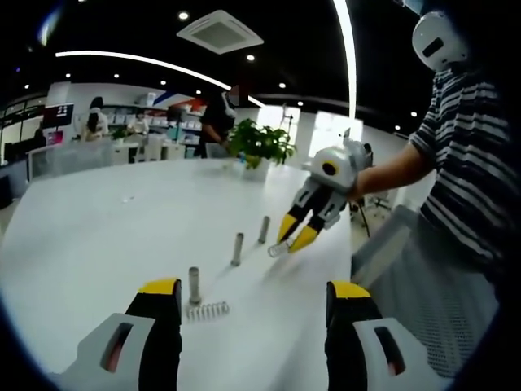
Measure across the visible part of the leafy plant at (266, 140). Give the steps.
Physical size ≈ 33.0 cm
Edges: (229, 147), (289, 136)
Apparent size = √((289 - 229)² + (147 - 136)²) = 61 px
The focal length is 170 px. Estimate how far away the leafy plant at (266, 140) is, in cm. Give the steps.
Depth = focal length · physical size / apparent size = 170 · 33.0 / 61 = 92.0 cm
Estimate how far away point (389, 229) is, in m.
0.289
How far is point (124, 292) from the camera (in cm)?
15.5
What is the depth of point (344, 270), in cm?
29.9
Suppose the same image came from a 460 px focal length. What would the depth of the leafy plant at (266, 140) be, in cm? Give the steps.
Depth = focal length · physical size / apparent size = 460 · 33.0 / 61 = 248.9 cm
